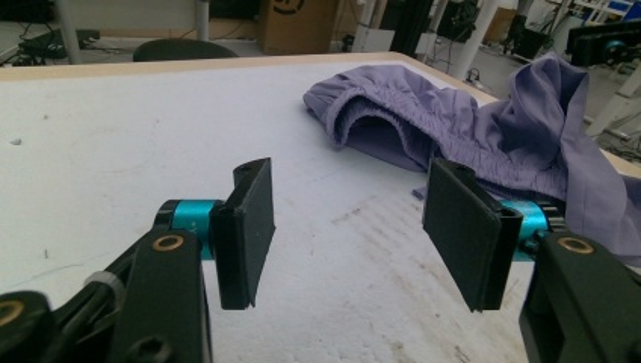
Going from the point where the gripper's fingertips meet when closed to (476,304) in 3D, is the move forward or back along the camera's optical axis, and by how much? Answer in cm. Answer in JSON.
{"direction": "back", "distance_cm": 3.5}

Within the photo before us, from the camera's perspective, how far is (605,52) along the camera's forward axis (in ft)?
0.906

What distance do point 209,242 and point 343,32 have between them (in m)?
3.092

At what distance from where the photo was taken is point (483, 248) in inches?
2.98

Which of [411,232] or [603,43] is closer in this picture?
[411,232]

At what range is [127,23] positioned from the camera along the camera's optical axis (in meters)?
1.526

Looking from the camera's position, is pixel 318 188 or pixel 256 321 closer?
pixel 256 321

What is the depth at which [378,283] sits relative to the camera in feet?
0.587

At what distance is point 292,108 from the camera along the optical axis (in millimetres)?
324

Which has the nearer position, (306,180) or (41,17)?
(306,180)

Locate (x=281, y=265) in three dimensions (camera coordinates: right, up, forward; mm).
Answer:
(-21, -45, 174)

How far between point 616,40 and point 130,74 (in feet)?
1.408

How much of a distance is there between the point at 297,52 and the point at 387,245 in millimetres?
2566

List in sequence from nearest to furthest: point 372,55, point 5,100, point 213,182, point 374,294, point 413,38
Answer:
point 374,294, point 213,182, point 5,100, point 372,55, point 413,38

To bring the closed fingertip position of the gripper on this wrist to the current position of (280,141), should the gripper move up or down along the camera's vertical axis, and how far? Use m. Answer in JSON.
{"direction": "up", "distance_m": 0.040}

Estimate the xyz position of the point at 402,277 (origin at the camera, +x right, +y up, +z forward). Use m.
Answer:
(0.046, -0.054, 0.186)

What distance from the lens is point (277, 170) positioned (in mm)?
239

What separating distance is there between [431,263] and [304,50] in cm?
259.3

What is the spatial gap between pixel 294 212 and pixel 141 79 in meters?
0.213

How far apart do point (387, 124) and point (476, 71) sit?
3223 mm

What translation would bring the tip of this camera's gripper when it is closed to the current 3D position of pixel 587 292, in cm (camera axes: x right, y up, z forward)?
(3.6, -1.2, -5.8)

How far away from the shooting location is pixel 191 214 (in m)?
0.081

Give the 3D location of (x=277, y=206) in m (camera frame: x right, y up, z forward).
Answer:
(-0.028, -0.016, 0.210)

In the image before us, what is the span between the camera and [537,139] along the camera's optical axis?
288 mm

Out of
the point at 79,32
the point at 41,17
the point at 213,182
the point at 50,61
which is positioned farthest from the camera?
the point at 41,17

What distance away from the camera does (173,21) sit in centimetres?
163.8

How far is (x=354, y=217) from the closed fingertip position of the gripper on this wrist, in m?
0.106
